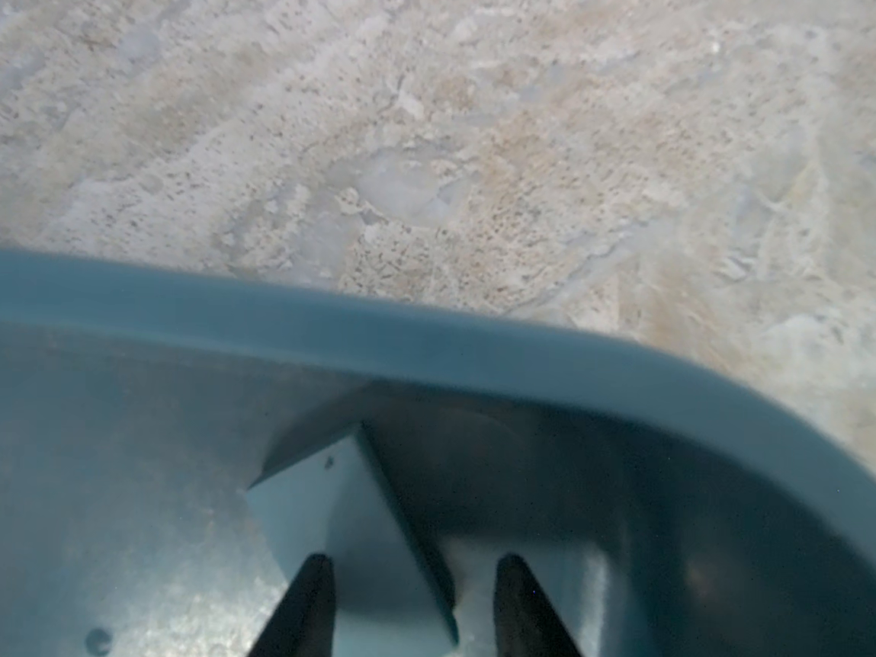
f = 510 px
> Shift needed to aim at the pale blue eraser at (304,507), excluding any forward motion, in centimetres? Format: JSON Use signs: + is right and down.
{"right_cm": -2.2, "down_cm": -1.0}
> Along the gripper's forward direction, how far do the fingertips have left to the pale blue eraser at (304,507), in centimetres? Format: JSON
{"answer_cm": 0.7}
